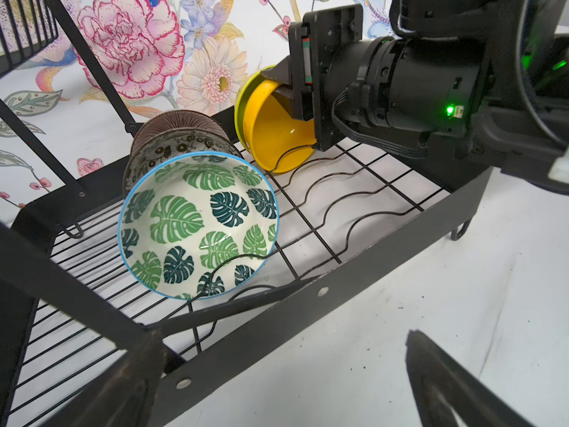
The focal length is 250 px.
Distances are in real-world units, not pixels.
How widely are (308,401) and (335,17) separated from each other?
0.26 m

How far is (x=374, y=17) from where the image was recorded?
0.45m

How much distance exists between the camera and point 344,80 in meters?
0.19

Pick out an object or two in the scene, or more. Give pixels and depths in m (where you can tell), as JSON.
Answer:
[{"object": "black wire dish rack", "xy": [376, 273]}, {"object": "orange-yellow round bowl", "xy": [278, 142], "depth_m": 0.311}]

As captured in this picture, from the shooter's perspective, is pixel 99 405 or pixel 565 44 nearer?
pixel 99 405

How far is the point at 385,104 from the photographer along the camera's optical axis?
0.573ft

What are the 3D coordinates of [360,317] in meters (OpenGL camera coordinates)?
(0.060, -0.076, -0.202)

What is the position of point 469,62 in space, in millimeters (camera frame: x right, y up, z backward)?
(98, 75, -130)

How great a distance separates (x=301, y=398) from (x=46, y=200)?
14.06 inches

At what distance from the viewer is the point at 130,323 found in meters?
0.12

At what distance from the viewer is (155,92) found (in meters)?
0.42

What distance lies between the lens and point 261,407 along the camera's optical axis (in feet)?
0.59

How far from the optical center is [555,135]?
99 mm

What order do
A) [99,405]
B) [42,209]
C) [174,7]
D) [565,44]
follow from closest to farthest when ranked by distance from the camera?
1. [99,405]
2. [565,44]
3. [42,209]
4. [174,7]

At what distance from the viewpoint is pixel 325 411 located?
0.17 m

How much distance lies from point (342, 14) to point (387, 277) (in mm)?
204

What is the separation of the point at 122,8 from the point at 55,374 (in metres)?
0.42

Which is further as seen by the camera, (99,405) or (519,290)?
(519,290)
